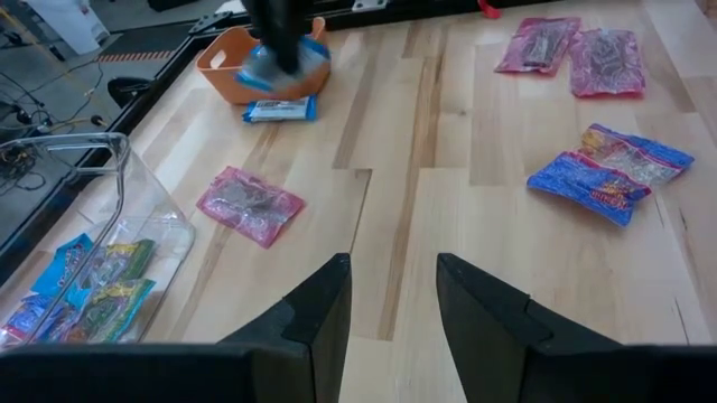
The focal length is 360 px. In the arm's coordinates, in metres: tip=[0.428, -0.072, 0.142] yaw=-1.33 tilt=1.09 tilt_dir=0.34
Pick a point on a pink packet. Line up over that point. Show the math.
Pink packet: pixel (242, 202)
Going straight down, the gripper lands at: (427, 395)
Gap right in the image ≈ -0.158 m
Gap up in the image ≈ 0.180 m
Image right, in the arm's axes = (cos(yaw), sin(yaw)) = (cos(-1.33), sin(-1.33)) = (0.238, -0.971)
Image up, in the arm's axes = (-sin(yaw), cos(yaw)) = (0.971, 0.238)
Move = gap right × image right + gap up × image up = -0.158 × (0.238, -0.971) + 0.180 × (0.971, 0.238) = (0.137, 0.196) m
Target = tip + move = (0.428, -0.072) + (0.137, 0.196) = (0.565, 0.124) m
Distance to move = √(0.137² + 0.196²) = 0.239 m
Lined up before the move (within 0.02 m)? 0.239 ≥ 0.02, so no
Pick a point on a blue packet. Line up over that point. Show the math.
Blue packet: pixel (264, 111)
Going straight down, the gripper lands at: (427, 395)
Gap right in the image ≈ -0.150 m
Gap up in the image ≈ 0.303 m
Image right, in the arm's axes = (cos(yaw), sin(yaw)) = (cos(-1.33), sin(-1.33)) = (0.238, -0.971)
Image up, in the arm's axes = (-sin(yaw), cos(yaw)) = (0.971, 0.238)
Move = gap right × image right + gap up × image up = -0.150 × (0.238, -0.971) + 0.303 × (0.971, 0.238) = (0.259, 0.218) m
Target = tip + move = (0.428, -0.072) + (0.259, 0.218) = (0.687, 0.146) m
Distance to move = √(0.259² + 0.218²) = 0.339 m
Lined up before the move (within 0.02 m)? 0.339 ≥ 0.02, so no
